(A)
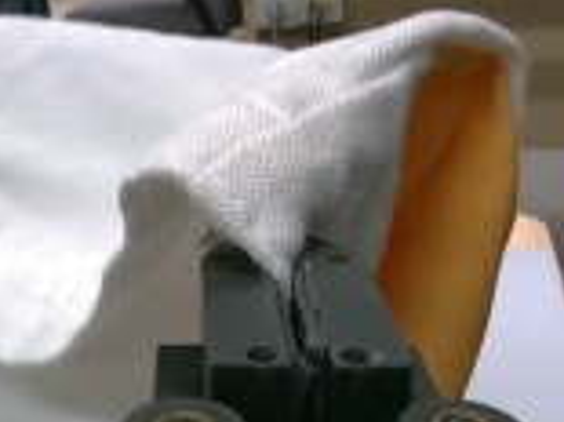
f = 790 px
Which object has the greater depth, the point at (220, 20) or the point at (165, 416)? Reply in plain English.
The more distant is the point at (220, 20).
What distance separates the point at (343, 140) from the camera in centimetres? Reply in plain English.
I'd estimate 14.0 centimeters.
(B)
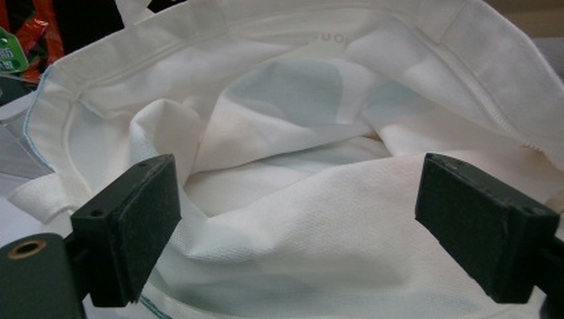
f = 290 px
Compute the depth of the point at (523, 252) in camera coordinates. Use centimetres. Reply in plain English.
Maybe 6.6 centimeters.
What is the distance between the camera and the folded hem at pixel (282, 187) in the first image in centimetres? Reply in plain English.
Roughly 12.6 centimeters.
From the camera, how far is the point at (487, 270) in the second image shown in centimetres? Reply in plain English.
The point at (487, 270) in the second image shown sits about 7.3 centimeters away.
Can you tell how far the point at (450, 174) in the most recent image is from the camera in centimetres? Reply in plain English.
8.5 centimeters or so.
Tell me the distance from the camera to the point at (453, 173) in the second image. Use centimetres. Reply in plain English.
Its depth is about 8.4 centimeters.
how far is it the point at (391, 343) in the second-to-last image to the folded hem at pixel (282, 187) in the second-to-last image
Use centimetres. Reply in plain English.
They're about 4.6 centimeters apart.
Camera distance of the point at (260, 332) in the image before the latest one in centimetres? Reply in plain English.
Close to 9.0 centimeters.
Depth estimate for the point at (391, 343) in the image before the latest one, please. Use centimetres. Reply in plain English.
Roughly 8.5 centimeters.
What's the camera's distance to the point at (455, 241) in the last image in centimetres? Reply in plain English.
Its depth is about 8.3 centimeters.
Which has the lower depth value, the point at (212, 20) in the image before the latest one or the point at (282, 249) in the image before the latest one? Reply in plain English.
I'd say the point at (282, 249) in the image before the latest one.
